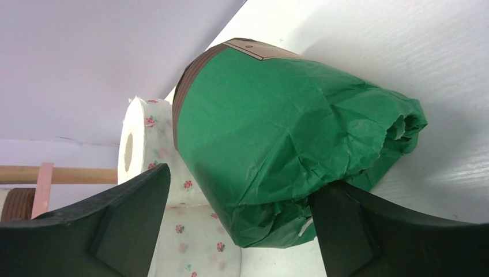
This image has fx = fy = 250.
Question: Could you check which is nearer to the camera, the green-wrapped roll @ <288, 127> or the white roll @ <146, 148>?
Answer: the green-wrapped roll

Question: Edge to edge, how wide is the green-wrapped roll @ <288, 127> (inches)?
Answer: approximately 3.9 in

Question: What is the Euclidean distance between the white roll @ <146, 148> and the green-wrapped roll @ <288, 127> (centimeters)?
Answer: approximately 14.8 cm

